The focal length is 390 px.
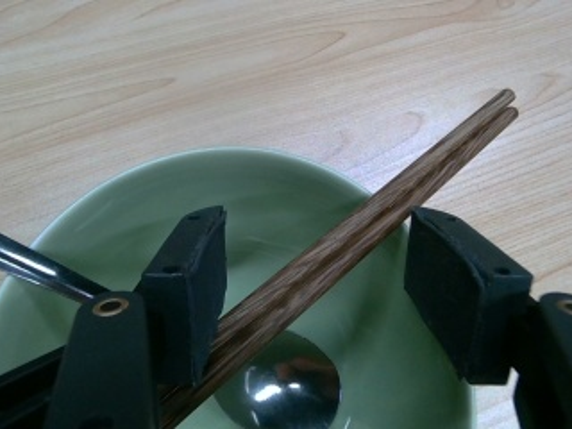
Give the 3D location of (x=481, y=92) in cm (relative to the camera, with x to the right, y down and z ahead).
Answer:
(10.6, -6.6, 21.1)

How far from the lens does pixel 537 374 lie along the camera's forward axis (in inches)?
2.53

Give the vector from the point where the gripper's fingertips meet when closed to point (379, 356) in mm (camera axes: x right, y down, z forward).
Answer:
(24, 40, 16)

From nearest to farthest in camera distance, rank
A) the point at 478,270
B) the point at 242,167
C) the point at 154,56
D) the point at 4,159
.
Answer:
1. the point at 478,270
2. the point at 242,167
3. the point at 4,159
4. the point at 154,56

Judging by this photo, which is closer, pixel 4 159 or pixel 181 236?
pixel 181 236

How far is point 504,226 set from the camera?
18.6 cm

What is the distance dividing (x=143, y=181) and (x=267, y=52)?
13.1 cm

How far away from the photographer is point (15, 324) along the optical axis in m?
0.097

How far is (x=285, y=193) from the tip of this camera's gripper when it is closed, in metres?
0.018

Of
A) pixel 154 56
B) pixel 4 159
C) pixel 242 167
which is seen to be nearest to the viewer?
pixel 242 167

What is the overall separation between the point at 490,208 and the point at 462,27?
0.112 meters

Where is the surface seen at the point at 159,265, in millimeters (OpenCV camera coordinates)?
(-23, 9, 71)

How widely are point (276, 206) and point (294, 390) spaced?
2.38 inches

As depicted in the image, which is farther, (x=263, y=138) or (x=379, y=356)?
(x=263, y=138)

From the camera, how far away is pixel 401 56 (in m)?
0.216

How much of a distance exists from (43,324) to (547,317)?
11.9 cm

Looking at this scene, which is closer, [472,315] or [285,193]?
[472,315]

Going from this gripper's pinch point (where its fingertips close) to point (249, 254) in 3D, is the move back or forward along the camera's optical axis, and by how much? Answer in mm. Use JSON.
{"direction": "forward", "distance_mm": 32}

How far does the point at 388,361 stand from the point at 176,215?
0.274ft

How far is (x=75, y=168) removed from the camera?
0.594ft

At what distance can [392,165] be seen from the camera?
0.193 metres

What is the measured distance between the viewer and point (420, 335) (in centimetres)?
9.9

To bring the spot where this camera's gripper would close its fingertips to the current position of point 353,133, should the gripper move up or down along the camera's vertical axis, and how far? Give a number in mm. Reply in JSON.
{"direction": "up", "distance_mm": 49}

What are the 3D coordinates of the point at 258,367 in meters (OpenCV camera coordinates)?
(-0.009, 0.050, 0.125)

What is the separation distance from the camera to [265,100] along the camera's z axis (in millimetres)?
201

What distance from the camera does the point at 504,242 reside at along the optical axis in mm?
183

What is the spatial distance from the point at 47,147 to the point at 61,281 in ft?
0.369
